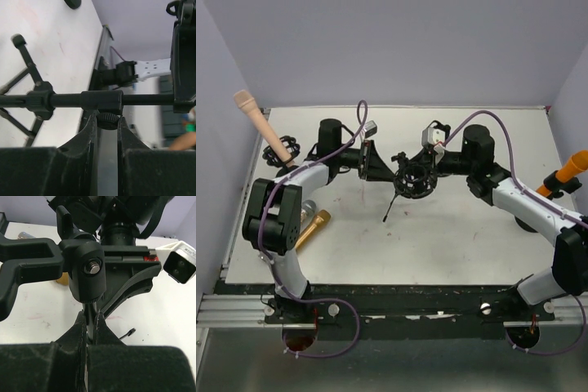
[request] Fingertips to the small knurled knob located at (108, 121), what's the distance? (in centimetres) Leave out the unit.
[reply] 1.7
